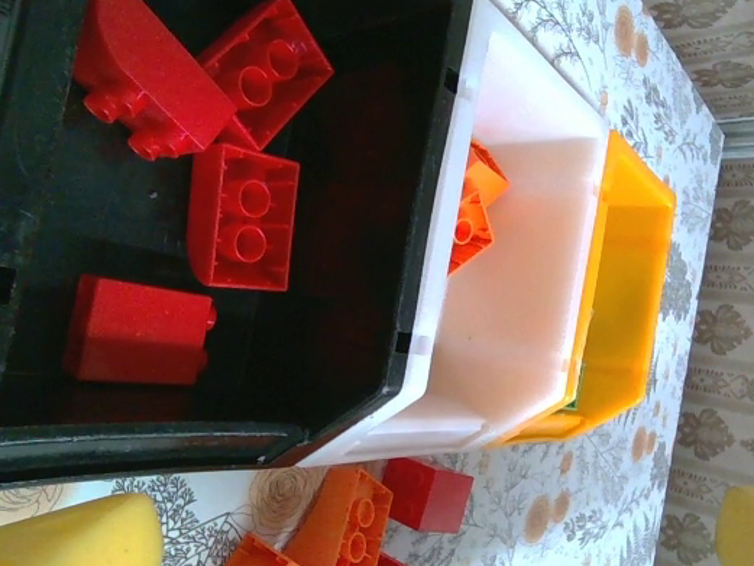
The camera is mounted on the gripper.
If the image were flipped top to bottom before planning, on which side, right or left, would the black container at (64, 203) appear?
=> Left
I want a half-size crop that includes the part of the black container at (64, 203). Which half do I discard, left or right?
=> Right
